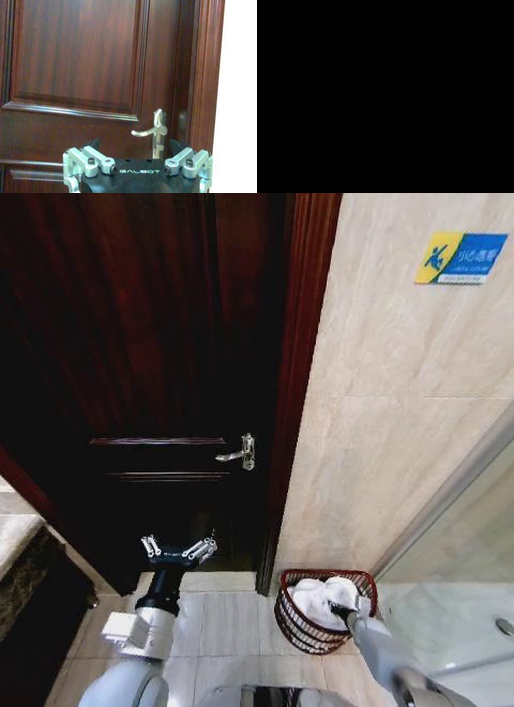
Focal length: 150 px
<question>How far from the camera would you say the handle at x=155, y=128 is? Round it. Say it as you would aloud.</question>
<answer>forty-six centimetres</answer>
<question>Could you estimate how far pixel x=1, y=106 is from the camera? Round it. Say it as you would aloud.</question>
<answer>forty-four centimetres</answer>
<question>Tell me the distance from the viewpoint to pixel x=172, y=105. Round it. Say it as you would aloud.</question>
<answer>fifty centimetres</answer>
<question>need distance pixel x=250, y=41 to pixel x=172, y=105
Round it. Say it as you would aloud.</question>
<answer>twenty-seven centimetres</answer>
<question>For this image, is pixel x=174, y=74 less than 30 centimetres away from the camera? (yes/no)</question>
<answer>no</answer>
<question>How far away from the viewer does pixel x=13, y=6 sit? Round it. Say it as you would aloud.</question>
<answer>forty-four centimetres</answer>
